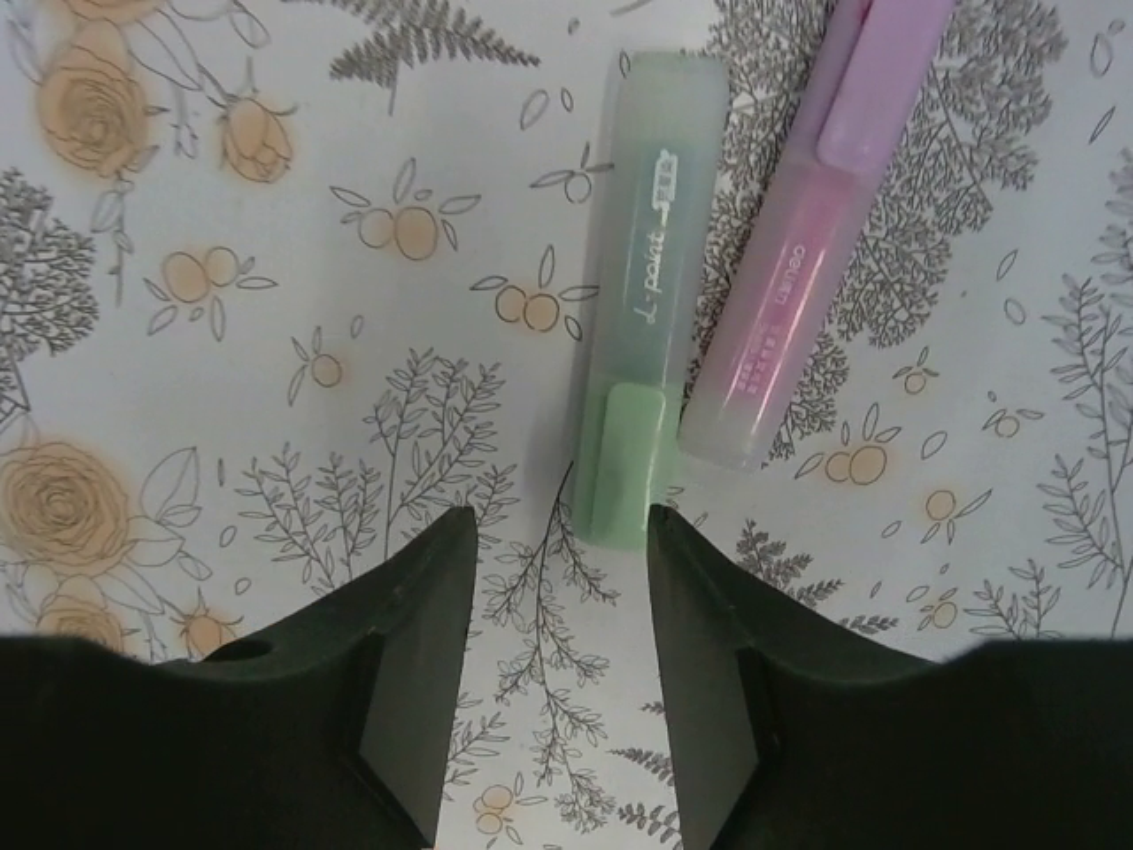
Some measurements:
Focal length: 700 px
Q1. Of the left or right border of the picture, which does the pink highlighter located at (878, 48) sit nearer to?
A1. Right

Q2. Suppose the planner flips the frame vertically. Which side, right or left, holds the pink highlighter located at (878, 48)?
A2. Right

